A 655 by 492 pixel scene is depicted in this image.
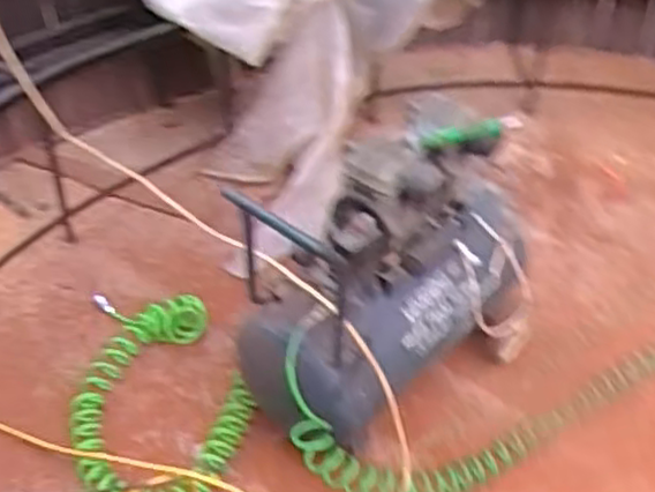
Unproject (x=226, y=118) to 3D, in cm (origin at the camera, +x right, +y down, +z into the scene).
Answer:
(-30.8, -38.9, 255.1)

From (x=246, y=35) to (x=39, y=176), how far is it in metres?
0.750

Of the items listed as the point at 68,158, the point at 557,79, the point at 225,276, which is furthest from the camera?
the point at 557,79

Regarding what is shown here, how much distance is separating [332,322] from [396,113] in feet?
3.928

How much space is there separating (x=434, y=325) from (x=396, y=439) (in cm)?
22.4

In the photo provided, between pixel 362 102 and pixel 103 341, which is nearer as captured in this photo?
pixel 103 341

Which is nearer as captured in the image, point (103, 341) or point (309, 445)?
point (309, 445)

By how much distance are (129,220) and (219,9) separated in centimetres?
55.8

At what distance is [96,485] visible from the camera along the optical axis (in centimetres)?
148.3

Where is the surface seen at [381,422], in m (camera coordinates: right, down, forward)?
(0.096, 0.316, 1.506)

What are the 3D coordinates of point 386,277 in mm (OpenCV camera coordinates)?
(105, 56, 1484)

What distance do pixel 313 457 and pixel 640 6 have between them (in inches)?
75.40

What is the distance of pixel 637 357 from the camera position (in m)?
1.775

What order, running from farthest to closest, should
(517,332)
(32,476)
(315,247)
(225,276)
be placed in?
(225,276), (517,332), (32,476), (315,247)

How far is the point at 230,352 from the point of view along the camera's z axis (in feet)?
5.891

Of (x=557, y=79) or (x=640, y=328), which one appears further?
(x=557, y=79)

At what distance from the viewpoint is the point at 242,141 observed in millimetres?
2250

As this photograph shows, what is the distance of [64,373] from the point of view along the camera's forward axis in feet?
5.684

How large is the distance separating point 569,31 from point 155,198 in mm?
1474

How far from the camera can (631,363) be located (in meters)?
1.766

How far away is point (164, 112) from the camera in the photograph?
2.520m

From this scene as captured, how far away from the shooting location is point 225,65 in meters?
2.442

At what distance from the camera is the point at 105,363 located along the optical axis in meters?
1.757
